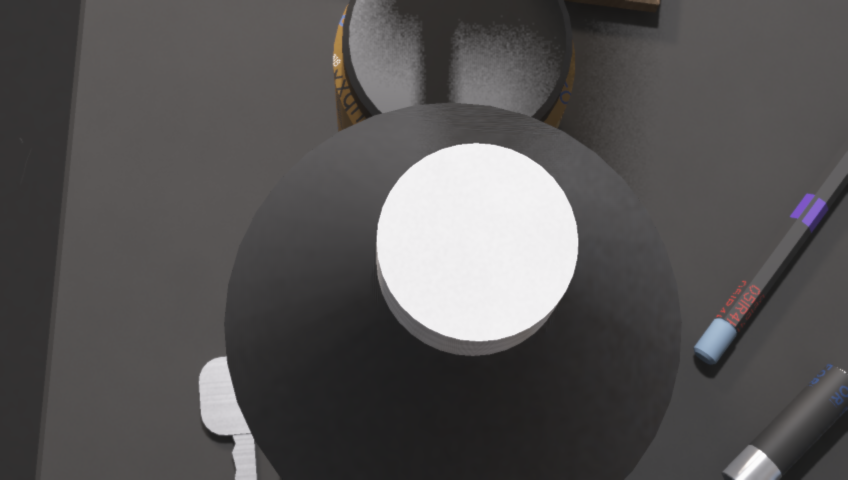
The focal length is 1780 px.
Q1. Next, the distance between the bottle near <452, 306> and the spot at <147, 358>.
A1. 12.8 inches.

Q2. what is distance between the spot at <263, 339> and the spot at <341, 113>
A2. 8.0 inches.

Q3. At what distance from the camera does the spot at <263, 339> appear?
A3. 12.8 inches.

